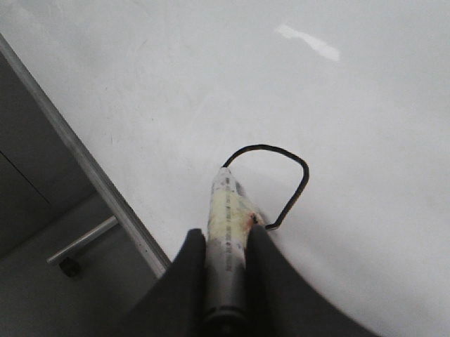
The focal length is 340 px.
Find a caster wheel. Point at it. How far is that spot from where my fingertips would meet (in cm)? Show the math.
Where the fingertips would meet: pixel (229, 254), depth: about 11.7 cm
Caster wheel: pixel (69, 266), depth: about 123.1 cm
Forward = object depth - fingertip depth = 123.1 - 11.7 = 111.4 cm
Right of the fingertips: about -56.3 cm
Down from the fingertips: about 34.2 cm
Distance = sqrt(forward^2 + right^2 + down^2) = sqrt(111.4^2 + (-56.3)^2 + 34.2^2) = 129.4 cm
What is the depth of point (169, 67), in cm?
24.9
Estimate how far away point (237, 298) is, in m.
0.088
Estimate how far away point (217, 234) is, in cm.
12.3
